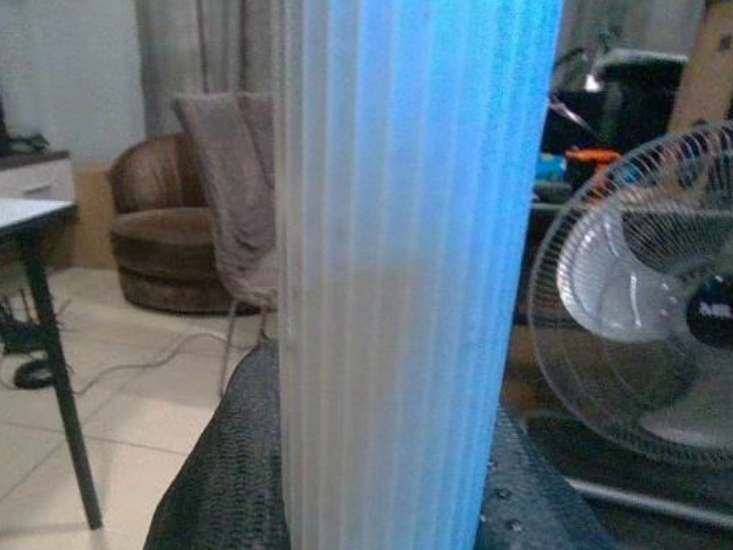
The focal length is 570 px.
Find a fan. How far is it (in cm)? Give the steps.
Location: (635, 290)
Edges: (634, 151), (634, 449)
Apparent size = 449 - 151 = 298 px
Physical size ≈ 42.5 cm
Depth = focal length × physical size / apparent size = 570 × 42.5 / 298 = 81.3 cm
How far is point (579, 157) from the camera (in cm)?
102.1
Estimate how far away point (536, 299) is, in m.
0.84
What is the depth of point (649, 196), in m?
0.78
